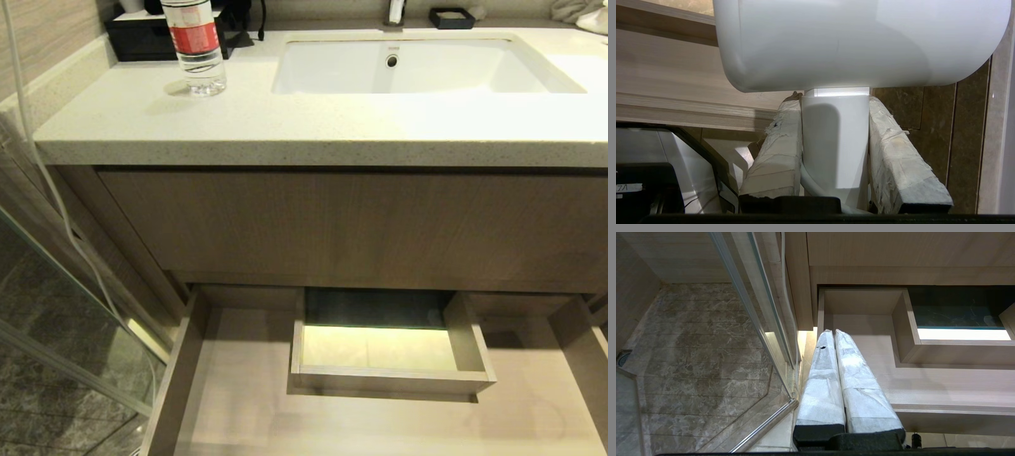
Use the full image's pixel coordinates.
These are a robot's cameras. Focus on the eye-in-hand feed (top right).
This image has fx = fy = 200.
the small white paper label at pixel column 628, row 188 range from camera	50 cm
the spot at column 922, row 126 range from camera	47 cm
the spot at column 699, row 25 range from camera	42 cm
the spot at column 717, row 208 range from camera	55 cm
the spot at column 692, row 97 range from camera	50 cm
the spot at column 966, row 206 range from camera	35 cm
